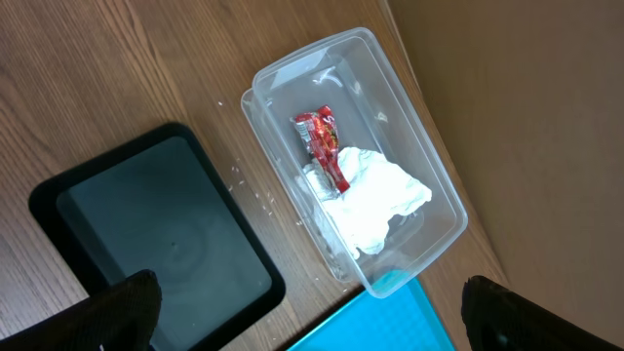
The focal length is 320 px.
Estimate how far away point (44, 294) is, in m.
0.359
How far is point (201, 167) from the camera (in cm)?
42.9
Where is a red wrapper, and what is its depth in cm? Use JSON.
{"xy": [315, 123], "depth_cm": 46.7}
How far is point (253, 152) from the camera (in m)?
0.459
